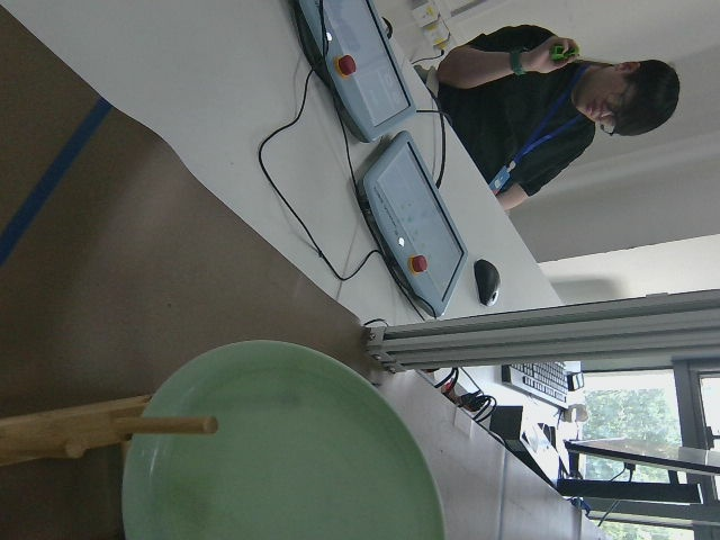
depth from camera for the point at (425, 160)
103.3 cm
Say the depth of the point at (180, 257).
46.1 cm
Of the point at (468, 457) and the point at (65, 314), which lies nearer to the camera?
the point at (65, 314)
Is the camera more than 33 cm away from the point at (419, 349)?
yes
